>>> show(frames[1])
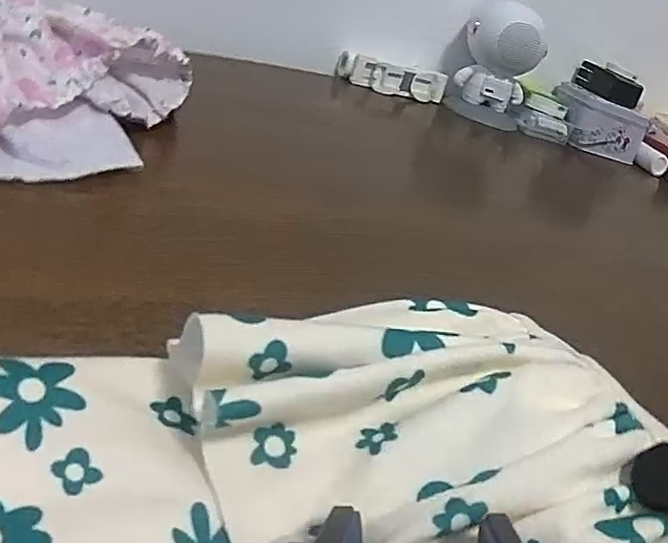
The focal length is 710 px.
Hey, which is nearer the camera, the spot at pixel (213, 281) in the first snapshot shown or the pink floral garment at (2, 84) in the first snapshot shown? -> the spot at pixel (213, 281) in the first snapshot shown
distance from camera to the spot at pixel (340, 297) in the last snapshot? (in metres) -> about 0.300 metres
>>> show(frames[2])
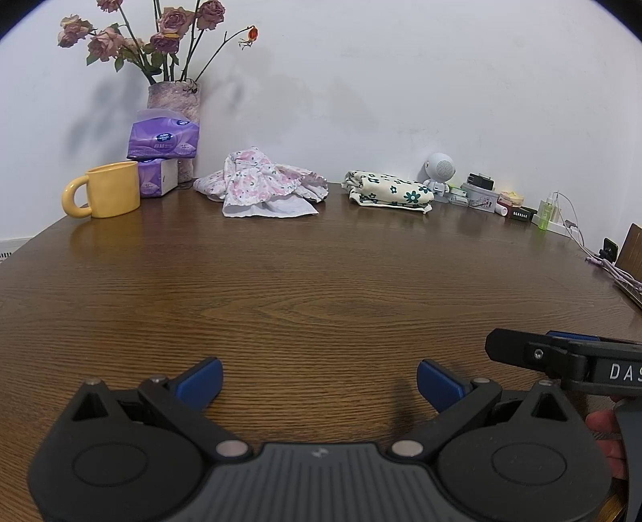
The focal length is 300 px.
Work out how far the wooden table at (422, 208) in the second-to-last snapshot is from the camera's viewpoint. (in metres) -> about 0.429 metres
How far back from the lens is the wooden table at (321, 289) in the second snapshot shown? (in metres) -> about 0.255 metres
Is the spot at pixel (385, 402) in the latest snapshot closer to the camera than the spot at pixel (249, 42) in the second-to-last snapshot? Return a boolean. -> true
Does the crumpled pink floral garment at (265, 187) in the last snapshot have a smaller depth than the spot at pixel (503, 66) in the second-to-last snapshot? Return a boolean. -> true
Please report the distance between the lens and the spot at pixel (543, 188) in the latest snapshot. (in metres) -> about 0.831 metres
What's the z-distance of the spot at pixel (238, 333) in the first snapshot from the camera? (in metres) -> about 0.185 metres
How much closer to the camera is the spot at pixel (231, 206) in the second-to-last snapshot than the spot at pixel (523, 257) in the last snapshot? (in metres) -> 0.074 metres
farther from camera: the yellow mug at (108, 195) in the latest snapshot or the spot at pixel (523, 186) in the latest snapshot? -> the spot at pixel (523, 186) in the latest snapshot
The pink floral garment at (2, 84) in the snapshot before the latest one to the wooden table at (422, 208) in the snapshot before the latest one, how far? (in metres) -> about 0.255 metres
